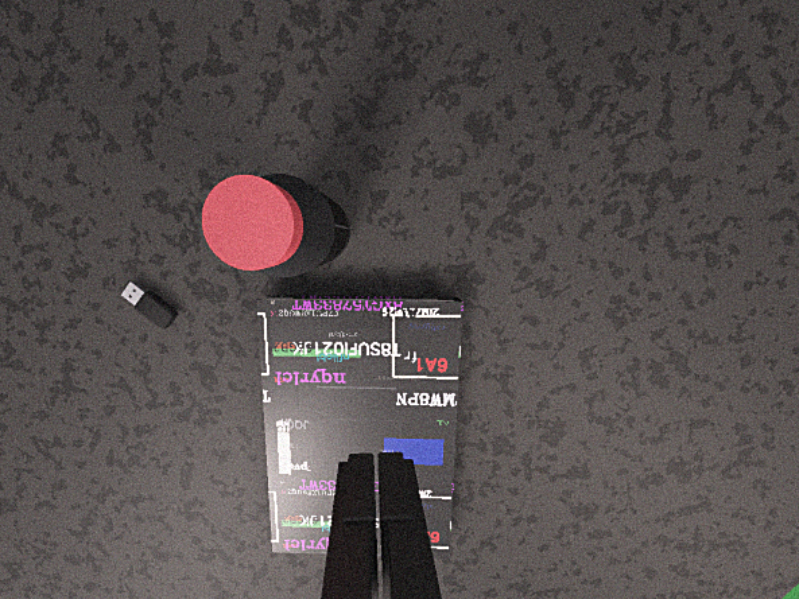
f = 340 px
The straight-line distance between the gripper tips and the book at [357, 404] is 12.6 centimetres.
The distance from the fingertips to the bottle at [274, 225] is 8.5 centimetres.
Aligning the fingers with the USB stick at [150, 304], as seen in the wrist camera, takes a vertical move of 2.8 centimetres up.
